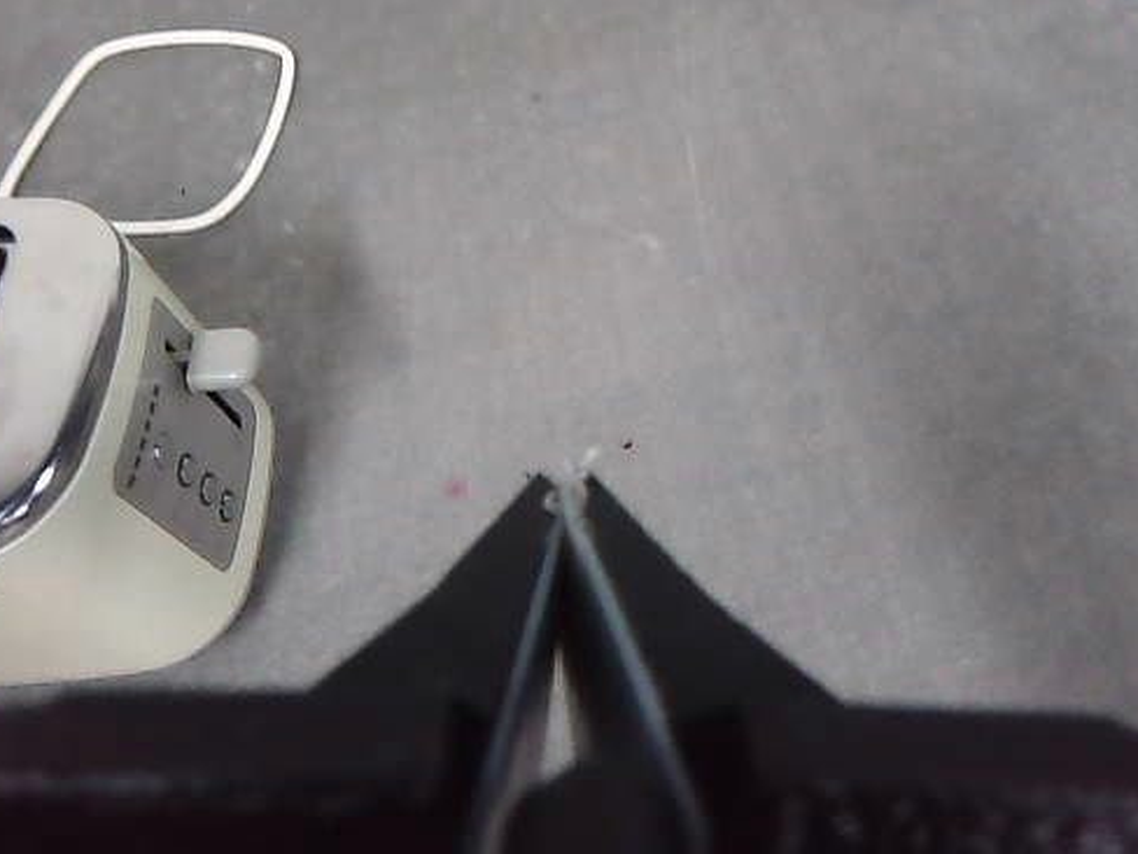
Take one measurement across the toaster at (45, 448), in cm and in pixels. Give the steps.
Physical size ≈ 20.3 cm
Opposite edges: (45, 199), (45, 680)
Apparent size = 680 - 199 = 481 px
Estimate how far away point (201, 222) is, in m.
0.610
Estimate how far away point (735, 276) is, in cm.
56.0
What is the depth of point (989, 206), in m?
0.564
